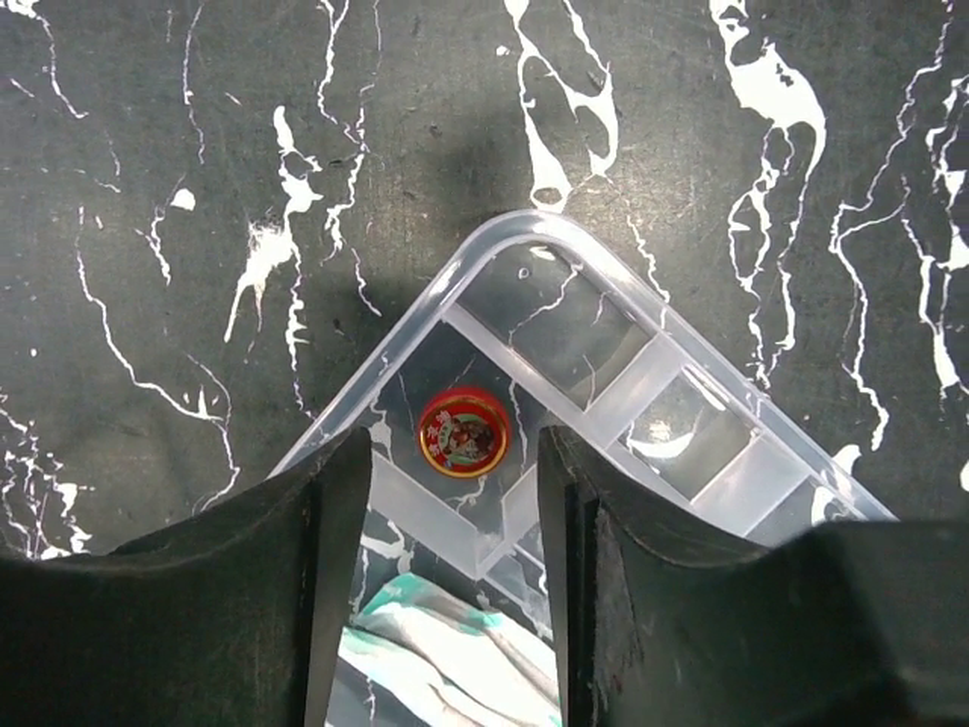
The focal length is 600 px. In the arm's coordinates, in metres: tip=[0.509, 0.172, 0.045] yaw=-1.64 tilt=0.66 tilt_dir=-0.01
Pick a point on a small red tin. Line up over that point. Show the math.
Small red tin: at (465, 432)
Going straight down, the gripper lands at: (456, 418)
Error right in the image ≈ 0.002 m
Error up in the image ≈ -0.004 m
Image right, in the arm's axes = (cos(yaw), sin(yaw)) = (cos(-1.64), sin(-1.64)) = (-0.069, -0.998)
Image up, in the arm's axes = (-sin(yaw), cos(yaw)) = (0.998, -0.069)
Move = error right · image right + error up · image up = 0.002 · (-0.069, -0.998) + (-0.004) · (0.998, -0.069) = (-0.004, -0.002) m
New position = tip + move = (0.509, 0.172) + (-0.004, -0.002) = (0.505, 0.170) m
Length of the move = √((-0.004)² + (-0.002)²) = 0.004 m
Lined up before the move (within 0.02 m)? 0.004 < 0.02, so yes
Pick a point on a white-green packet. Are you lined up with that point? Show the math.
White-green packet: at (441, 667)
Going straight down, the gripper lands at: (456, 418)
Error right in the image ≈ -0.006 m
Error up in the image ≈ -0.088 m
Image right, in the arm's axes = (cos(yaw), sin(yaw)) = (cos(-1.64), sin(-1.64)) = (-0.069, -0.998)
Image up, in the arm's axes = (-sin(yaw), cos(yaw)) = (0.998, -0.069)
Move = error right · image right + error up · image up = -0.006 · (-0.069, -0.998) + (-0.088) · (0.998, -0.069) = (-0.087, 0.012) m
New position = tip + move = (0.509, 0.172) + (-0.087, 0.012) = (0.422, 0.184) m
Length of the move = √((-0.087)² + 0.012²) = 0.088 m
Lined up (within 0.02 m)? 0.088 ≥ 0.02, so no
